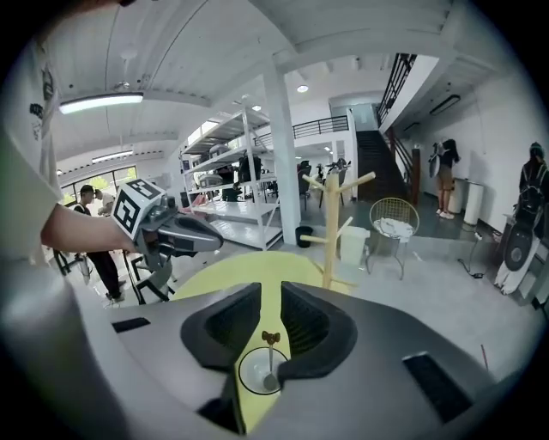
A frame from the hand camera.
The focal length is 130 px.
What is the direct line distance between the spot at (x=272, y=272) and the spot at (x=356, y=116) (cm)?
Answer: around 854.5cm
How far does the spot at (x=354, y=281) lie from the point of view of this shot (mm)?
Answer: around 1187mm
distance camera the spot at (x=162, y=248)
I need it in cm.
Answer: around 19.8cm
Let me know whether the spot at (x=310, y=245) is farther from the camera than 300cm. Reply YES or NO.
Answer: NO
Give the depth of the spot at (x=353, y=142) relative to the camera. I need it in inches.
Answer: around 100.6in
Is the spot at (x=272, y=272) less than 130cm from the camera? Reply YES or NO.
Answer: YES
